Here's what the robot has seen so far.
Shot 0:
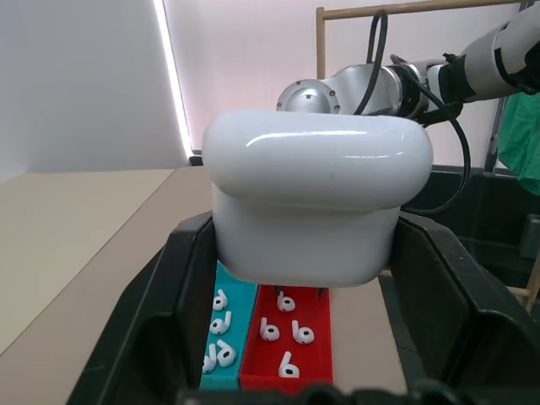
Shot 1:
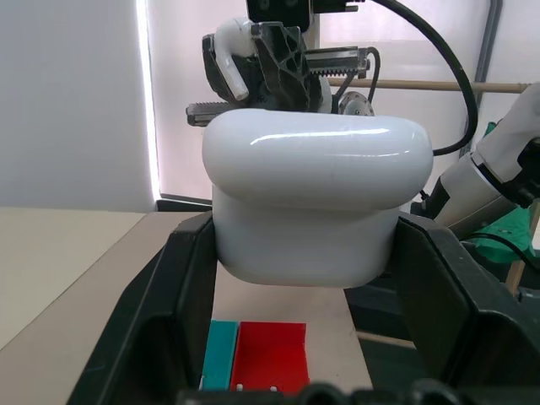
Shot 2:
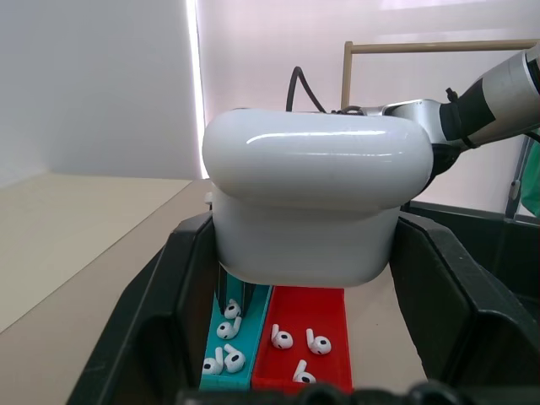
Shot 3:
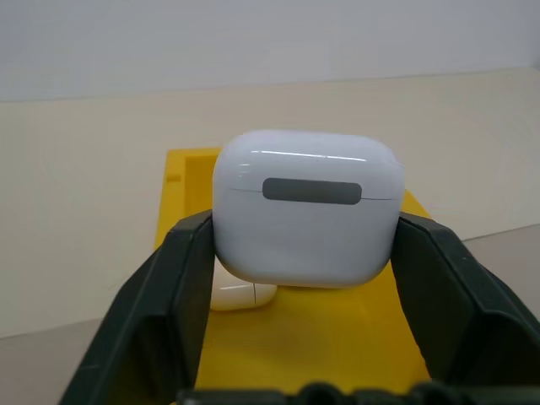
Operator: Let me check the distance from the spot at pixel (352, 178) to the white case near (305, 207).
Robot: 0.014 m.
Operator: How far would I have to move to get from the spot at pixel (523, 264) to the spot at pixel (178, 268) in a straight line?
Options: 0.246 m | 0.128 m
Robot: 0.246 m
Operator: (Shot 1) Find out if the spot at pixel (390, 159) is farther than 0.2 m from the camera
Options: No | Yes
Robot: No
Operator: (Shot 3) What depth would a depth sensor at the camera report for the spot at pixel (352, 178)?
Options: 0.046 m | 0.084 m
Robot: 0.084 m
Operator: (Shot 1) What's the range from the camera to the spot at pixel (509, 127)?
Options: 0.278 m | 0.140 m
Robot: 0.278 m
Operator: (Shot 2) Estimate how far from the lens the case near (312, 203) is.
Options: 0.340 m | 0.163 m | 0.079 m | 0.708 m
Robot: 0.079 m
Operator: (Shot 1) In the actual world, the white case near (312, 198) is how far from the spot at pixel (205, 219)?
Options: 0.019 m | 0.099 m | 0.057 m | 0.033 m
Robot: 0.033 m
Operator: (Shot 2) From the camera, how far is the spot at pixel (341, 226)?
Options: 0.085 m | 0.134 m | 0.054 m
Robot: 0.085 m
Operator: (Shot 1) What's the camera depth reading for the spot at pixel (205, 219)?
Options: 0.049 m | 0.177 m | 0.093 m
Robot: 0.093 m
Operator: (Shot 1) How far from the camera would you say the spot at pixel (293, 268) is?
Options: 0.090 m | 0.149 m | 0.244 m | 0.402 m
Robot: 0.090 m
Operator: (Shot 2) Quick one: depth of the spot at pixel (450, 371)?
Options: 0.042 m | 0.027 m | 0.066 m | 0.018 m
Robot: 0.066 m
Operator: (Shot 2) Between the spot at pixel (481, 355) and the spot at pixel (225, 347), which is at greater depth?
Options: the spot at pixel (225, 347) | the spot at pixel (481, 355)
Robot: the spot at pixel (225, 347)
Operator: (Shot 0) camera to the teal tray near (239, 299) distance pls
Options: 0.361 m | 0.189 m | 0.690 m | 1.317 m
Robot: 0.361 m
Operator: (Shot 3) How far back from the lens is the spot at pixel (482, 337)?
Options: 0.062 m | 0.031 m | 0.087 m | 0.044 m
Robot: 0.062 m
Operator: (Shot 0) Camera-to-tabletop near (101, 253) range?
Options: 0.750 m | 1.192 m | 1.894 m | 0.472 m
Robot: 0.472 m
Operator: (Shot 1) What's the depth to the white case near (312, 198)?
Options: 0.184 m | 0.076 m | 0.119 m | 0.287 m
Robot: 0.076 m
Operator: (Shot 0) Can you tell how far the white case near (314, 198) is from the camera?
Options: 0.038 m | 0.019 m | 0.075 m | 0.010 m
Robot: 0.075 m
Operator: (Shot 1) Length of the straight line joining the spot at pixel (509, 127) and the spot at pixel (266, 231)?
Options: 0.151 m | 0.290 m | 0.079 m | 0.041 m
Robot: 0.290 m
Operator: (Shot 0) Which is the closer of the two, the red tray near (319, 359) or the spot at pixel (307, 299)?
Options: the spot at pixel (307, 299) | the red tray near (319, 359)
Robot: the red tray near (319, 359)
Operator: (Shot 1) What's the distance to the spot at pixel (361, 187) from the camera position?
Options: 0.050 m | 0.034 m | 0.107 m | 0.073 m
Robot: 0.073 m
